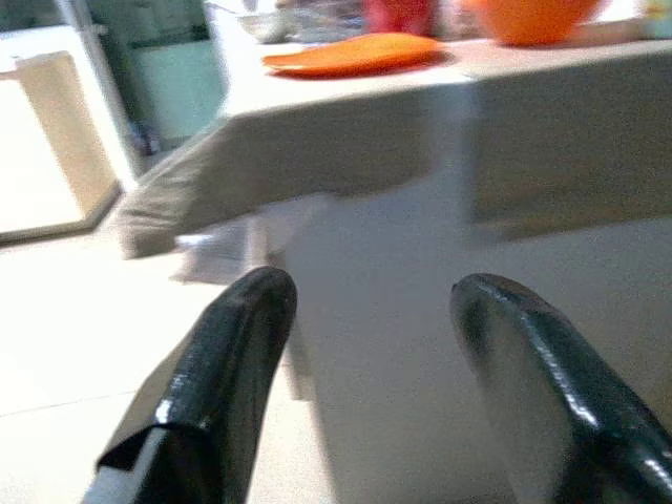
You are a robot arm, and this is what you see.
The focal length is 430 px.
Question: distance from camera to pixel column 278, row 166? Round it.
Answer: 14 inches

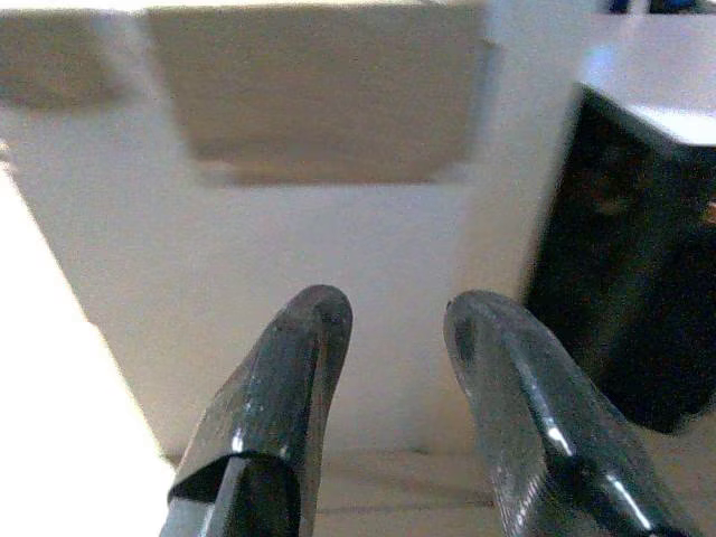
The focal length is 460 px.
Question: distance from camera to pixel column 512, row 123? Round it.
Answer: 18 inches

